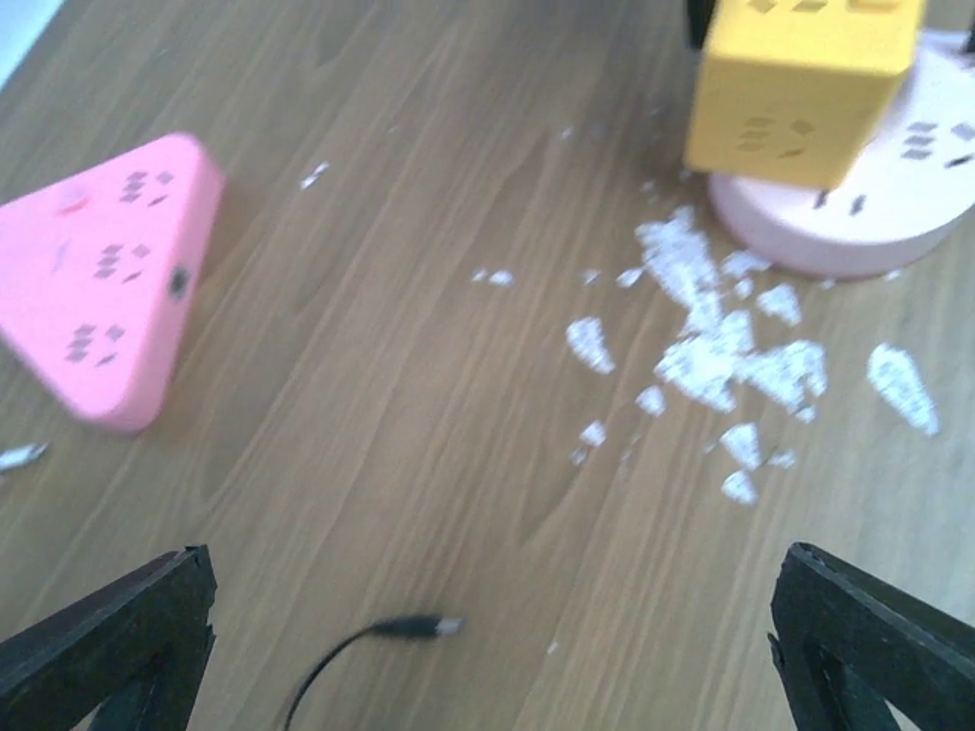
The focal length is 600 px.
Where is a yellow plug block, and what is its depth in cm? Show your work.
Pixel: (800, 76)
Opposite edges: (702, 67), (893, 98)
Size in pixels = √((893 − 702)² + (98 − 67)²) = 193 px
Actual size ≈ 5.8 cm
Distance = focal length × actual size / size in pixels = 600 × 5.8 / 193 = 18.0 cm
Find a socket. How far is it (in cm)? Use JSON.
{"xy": [102, 250], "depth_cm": 28.4}
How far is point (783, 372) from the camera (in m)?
0.24
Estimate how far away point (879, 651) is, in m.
0.07
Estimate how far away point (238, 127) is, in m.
0.34
